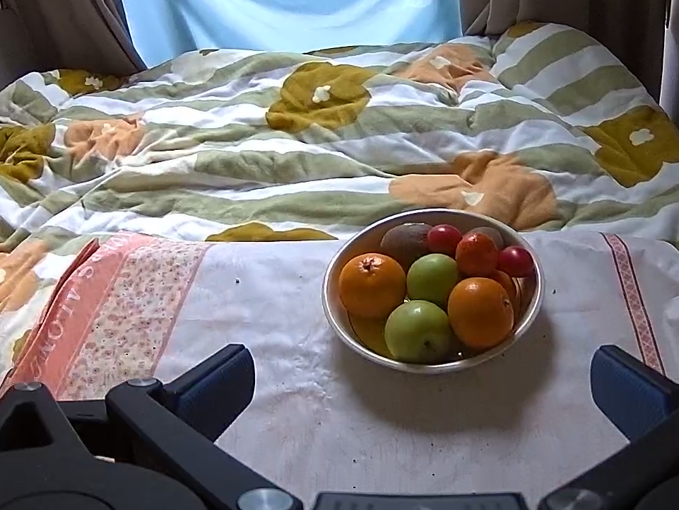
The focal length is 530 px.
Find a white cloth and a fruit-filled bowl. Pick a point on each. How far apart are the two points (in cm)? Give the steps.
White cloth: at (333, 420), depth ≈ 40.6 cm
Fruit-filled bowl: at (444, 298), depth ≈ 44.7 cm
Difference across the image ≈ 13.2 cm
Depth difference = 44.7 − 40.6 = 4.1 cm
Distance = √(difference across the image² + depth difference²) = √(13.2² + 4.1²) = 13.8 cm
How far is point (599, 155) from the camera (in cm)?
95.4
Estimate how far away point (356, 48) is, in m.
1.451
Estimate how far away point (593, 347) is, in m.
0.441
